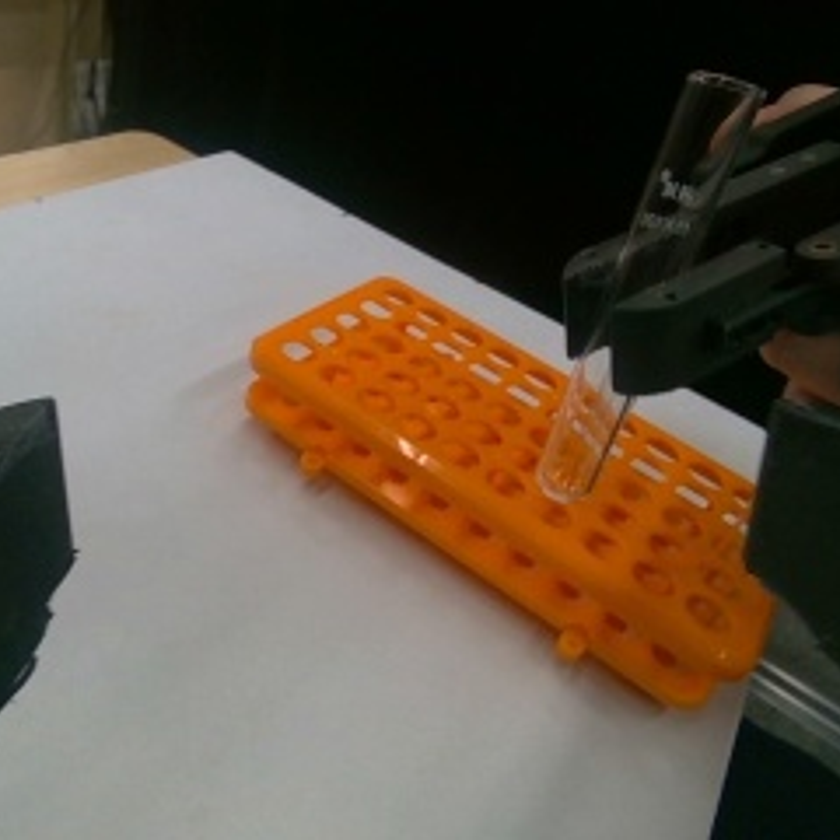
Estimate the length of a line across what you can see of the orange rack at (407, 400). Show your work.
Physical span: about 24.4 cm
Edge pixels: (264, 333), (765, 634)
Span in pixels = sqrt((765 - 264)^2 + (634 - 333)^2) = 584 px
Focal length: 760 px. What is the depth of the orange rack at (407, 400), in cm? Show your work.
Depth = focal length * physical span / span in pixels = 760 * 24.4 / 584 = 31.8 cm
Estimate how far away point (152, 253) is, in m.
0.491
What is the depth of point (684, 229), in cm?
16.0
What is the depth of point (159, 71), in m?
1.419
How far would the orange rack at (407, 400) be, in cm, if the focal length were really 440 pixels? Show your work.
Depth = focal length * physical span / span in pixels = 440 * 24.4 / 584 = 18.4 cm
